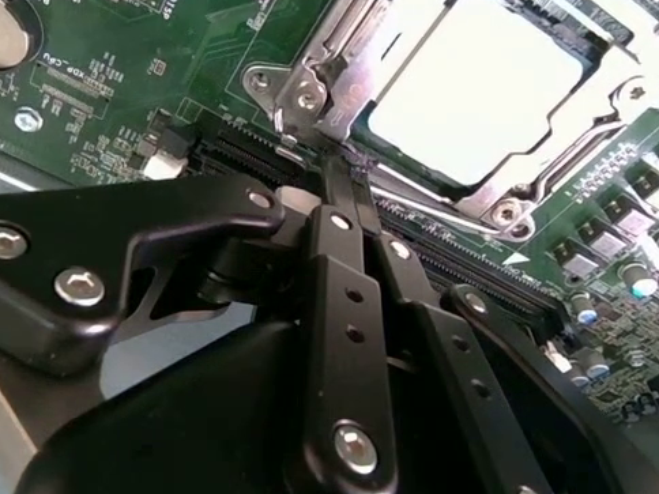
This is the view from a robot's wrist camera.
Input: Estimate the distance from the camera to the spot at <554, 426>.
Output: That's 0.098 metres.
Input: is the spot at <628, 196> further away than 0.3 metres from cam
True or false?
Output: False
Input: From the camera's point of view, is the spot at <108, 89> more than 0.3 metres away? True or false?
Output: False
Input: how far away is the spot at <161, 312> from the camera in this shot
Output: The camera is 0.104 metres from the spot at <161, 312>.
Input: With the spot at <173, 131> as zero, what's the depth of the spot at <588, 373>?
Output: by 0.076 metres
